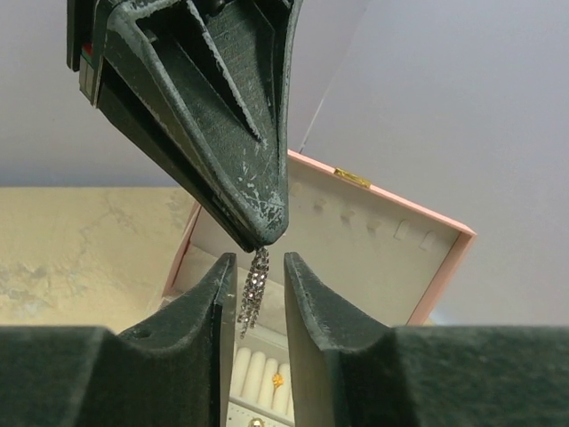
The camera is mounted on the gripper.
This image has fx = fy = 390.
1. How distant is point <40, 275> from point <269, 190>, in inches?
roughly 15.8 inches
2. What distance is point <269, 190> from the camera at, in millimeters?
roughly 131 millimeters
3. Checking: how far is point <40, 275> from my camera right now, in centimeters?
roughly 41.7 centimeters
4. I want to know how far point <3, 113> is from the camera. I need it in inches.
roughly 19.3 inches
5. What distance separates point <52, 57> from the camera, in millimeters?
roughly 489 millimeters
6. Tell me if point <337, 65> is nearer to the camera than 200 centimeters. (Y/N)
Y
